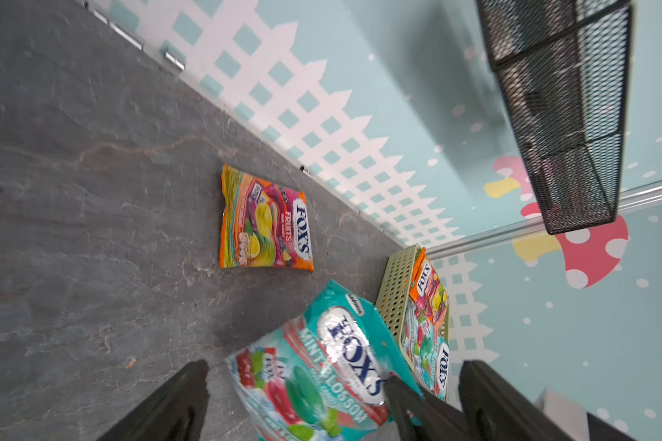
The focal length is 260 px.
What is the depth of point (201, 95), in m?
0.390
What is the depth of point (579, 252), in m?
0.675
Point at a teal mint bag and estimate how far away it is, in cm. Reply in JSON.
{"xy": [309, 376], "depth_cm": 23.6}
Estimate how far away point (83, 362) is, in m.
0.219
